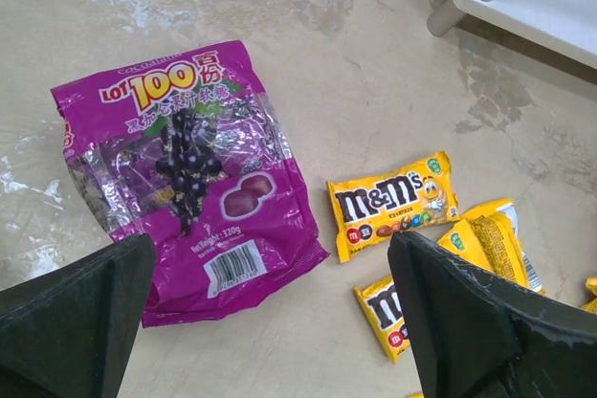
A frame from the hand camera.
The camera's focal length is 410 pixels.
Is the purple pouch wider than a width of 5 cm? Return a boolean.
True

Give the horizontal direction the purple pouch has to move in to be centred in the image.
right

